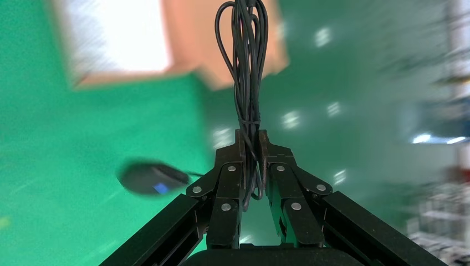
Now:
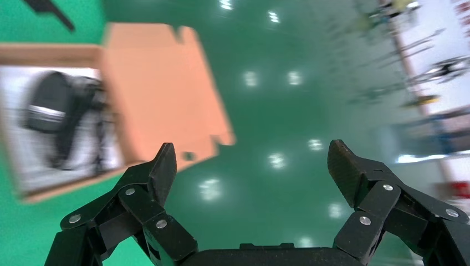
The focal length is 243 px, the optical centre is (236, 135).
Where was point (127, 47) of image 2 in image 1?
out of view
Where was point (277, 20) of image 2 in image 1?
out of view
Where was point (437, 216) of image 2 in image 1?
on the gripper
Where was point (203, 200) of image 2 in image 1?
hidden
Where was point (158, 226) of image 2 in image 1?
on the gripper
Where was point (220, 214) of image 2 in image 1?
hidden
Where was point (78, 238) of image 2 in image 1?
on the gripper
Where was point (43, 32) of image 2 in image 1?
out of view
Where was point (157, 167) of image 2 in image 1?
on the gripper
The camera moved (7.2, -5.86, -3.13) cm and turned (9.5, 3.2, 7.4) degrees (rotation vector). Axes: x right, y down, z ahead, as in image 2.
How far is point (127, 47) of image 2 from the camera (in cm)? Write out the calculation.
Same point in image 1: out of view, so can't triangulate
Depth by eye ≈ 50.0 cm
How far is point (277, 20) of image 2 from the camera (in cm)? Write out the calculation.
Same point in image 1: out of view, so can't triangulate
Depth by eye ≈ 109.6 cm
